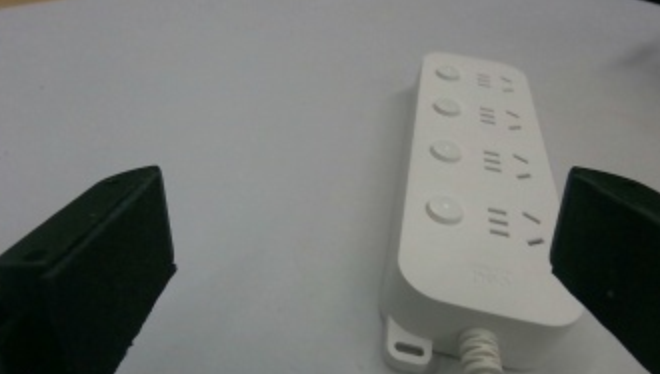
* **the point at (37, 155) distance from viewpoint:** 22.9 centimeters
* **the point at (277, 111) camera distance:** 28.2 centimeters
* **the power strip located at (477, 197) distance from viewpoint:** 18.8 centimeters
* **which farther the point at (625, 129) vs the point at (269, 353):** The point at (625, 129)
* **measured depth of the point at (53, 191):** 21.0 centimeters
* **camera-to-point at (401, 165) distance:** 23.9 centimeters
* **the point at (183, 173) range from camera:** 22.8 centimeters
